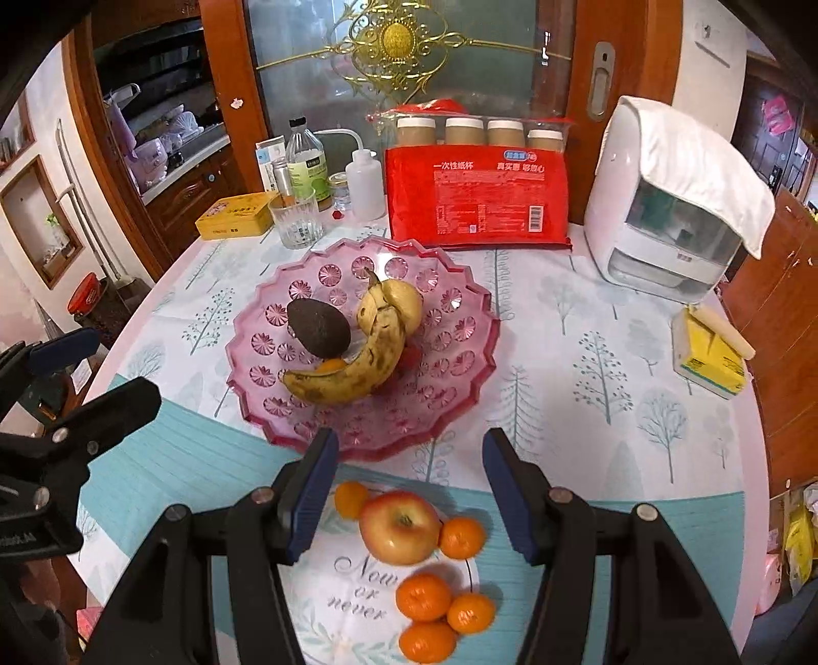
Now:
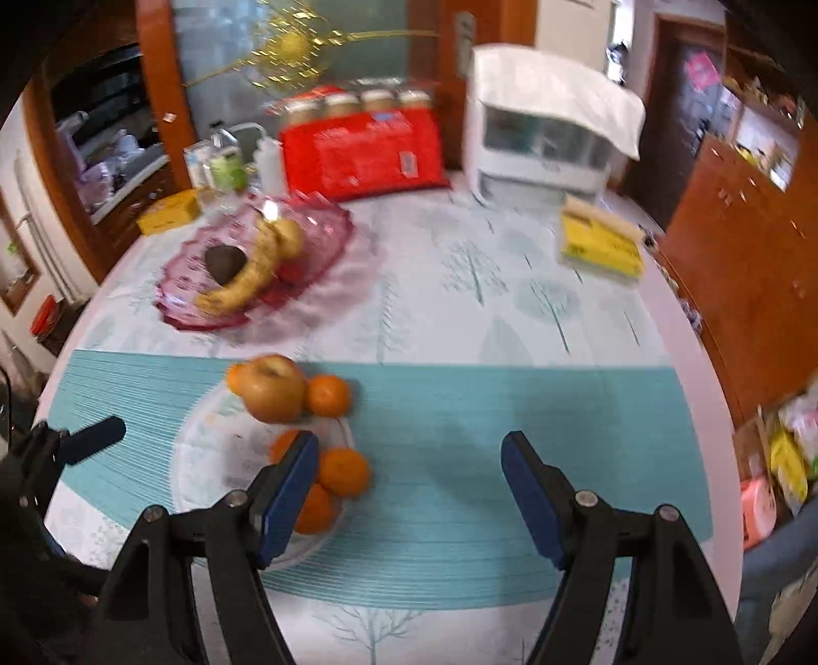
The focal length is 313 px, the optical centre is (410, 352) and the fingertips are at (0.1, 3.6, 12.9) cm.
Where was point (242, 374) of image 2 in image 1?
[369, 521]
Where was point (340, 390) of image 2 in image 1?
[478, 540]
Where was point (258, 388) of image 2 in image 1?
[392, 544]
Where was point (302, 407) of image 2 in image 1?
[432, 552]
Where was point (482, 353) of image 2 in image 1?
[605, 484]
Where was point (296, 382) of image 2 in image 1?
[431, 532]
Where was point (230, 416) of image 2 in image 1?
[336, 534]
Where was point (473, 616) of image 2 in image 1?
out of view
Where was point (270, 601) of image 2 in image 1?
out of view
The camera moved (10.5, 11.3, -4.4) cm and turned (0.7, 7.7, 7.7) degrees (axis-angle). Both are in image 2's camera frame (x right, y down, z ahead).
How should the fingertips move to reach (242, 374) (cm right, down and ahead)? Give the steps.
In image 1: (369, 521)
Lens distortion: too large to triangulate
Depth: about 24.5 cm
Right of the camera: about -14.7 cm
Down from the camera: about 1.9 cm
Offset = (right, down, depth) - fingertips = (-14.7, 1.9, 24.5) - (0.1, 3.6, 12.9) = (-14.8, -1.7, 11.6) cm
Between the fingers? no
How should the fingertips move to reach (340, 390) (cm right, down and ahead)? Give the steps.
In image 1: (478, 540)
Lens distortion: too large to triangulate
Depth: about 26.5 cm
Right of the camera = (x - centre x) * depth / focal length = (340 - 410) * 26.5 / 313 = -5.9 cm
Down from the camera = (y - centre y) * depth / focal length = (390 - 352) * 26.5 / 313 = 3.2 cm
Offset = (right, down, depth) - fingertips = (-5.9, 3.2, 26.5) - (0.1, 3.6, 12.9) = (-6.0, -0.4, 13.6) cm
Between the fingers? no
